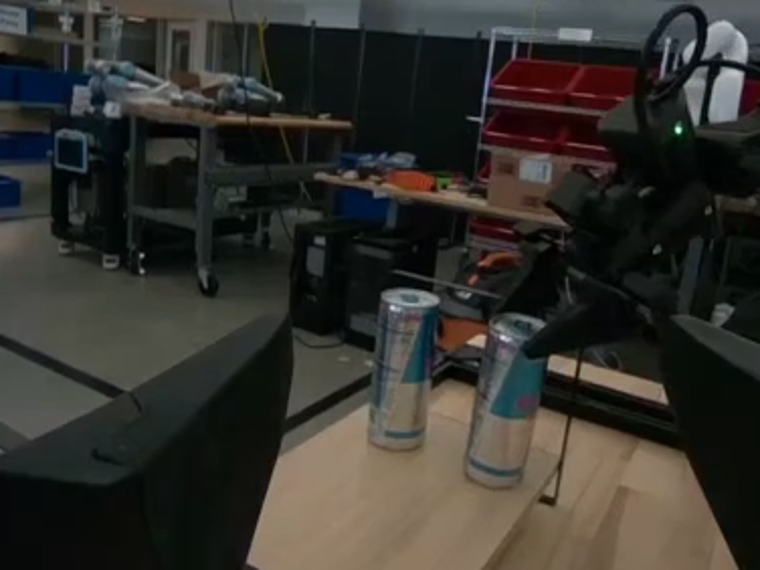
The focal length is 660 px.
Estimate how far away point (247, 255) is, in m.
4.385
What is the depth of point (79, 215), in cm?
389.5
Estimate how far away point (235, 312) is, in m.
3.405
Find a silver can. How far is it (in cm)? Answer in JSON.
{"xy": [411, 308], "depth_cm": 55.7}
